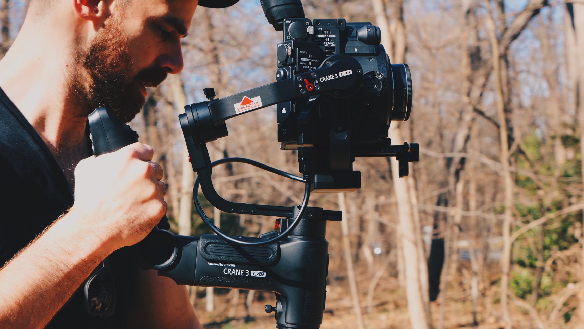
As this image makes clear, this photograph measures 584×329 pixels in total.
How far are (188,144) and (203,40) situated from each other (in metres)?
7.37

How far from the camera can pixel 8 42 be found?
22.2 feet

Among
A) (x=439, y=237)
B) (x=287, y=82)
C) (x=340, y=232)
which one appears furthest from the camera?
(x=340, y=232)

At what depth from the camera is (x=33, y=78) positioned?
143cm

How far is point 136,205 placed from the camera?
3.67 feet

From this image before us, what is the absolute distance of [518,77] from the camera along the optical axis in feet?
33.2

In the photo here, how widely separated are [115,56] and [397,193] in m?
4.13

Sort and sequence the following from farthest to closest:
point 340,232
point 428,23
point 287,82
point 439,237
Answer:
1. point 340,232
2. point 428,23
3. point 439,237
4. point 287,82

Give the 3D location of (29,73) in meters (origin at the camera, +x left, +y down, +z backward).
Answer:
(0.76, -0.26, -1.43)

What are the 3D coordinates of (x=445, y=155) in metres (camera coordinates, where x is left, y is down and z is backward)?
(-1.86, -0.10, -5.99)

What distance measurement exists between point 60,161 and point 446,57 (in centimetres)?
1048

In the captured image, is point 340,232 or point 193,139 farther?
point 340,232

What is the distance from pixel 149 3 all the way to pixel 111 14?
119 mm

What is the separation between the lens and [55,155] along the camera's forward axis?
4.83ft

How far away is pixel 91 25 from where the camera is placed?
57.8 inches

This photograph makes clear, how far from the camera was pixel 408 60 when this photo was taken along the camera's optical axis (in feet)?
32.7

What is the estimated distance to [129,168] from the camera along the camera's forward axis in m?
1.12

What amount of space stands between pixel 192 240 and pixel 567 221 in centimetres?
746

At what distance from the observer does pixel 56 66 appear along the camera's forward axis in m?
1.44

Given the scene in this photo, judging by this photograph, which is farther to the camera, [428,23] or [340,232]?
[340,232]

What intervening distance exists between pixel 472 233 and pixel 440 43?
6.20 m

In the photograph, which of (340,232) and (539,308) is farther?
(340,232)

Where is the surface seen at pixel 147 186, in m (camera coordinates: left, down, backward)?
(0.33, 0.05, -1.12)
